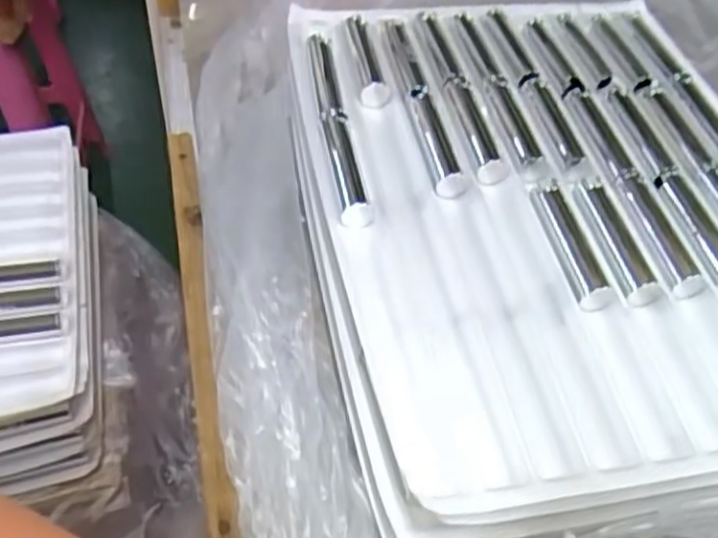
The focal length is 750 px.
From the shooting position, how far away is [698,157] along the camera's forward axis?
508 mm

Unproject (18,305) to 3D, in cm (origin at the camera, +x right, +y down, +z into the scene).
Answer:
(-27.6, 3.0, 62.6)

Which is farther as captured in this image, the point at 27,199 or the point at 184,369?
the point at 184,369

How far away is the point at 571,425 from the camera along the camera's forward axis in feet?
1.385

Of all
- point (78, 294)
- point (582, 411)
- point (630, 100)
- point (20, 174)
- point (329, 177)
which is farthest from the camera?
point (20, 174)

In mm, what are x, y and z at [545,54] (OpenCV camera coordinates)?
(160, -184, 646)

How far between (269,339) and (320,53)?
0.790 feet

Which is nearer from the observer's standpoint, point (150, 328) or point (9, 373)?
point (9, 373)

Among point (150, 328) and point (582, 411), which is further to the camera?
point (150, 328)

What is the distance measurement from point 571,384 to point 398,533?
5.30 inches

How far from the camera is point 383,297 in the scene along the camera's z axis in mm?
444

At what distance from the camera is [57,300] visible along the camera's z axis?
24.92 inches

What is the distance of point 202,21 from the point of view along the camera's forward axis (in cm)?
76.0

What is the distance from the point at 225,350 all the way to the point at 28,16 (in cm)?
92.6

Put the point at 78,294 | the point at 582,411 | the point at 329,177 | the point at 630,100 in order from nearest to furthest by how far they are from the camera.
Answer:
the point at 582,411 → the point at 329,177 → the point at 630,100 → the point at 78,294

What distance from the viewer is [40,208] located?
2.335 feet

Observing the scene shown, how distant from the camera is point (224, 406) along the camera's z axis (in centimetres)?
43.6

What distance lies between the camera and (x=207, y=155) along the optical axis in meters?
0.572

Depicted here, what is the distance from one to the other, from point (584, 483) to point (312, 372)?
164 mm

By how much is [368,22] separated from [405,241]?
23.4 centimetres

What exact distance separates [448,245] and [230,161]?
0.661 ft

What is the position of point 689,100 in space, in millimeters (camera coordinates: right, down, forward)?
(247, -125, 557)

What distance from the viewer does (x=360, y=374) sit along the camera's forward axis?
1.414ft
